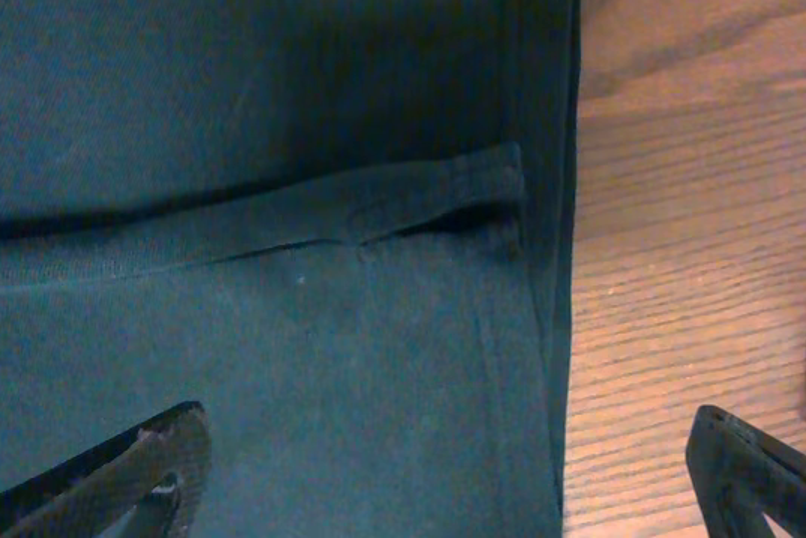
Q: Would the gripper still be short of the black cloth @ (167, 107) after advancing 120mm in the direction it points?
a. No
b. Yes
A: a. No
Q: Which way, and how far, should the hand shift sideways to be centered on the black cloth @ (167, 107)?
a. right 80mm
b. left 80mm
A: b. left 80mm
